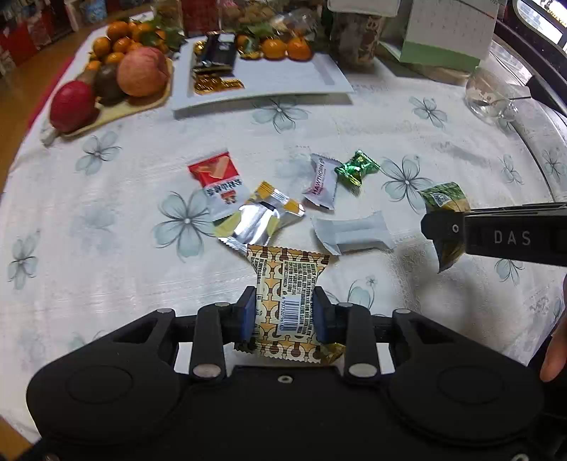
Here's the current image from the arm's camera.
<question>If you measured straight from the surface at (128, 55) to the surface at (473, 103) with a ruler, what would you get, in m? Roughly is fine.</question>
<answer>0.61</answer>
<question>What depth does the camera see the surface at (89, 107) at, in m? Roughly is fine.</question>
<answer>0.28</answer>
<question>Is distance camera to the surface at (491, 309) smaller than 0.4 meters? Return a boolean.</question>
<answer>True</answer>
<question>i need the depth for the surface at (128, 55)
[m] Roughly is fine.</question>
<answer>0.26</answer>
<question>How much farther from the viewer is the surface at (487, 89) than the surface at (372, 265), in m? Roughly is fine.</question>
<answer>0.09</answer>
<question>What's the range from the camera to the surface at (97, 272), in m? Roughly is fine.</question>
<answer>0.22</answer>
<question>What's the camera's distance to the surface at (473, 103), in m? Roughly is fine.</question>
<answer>0.39</answer>
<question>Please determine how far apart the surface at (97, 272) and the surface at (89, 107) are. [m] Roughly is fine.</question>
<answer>0.25</answer>
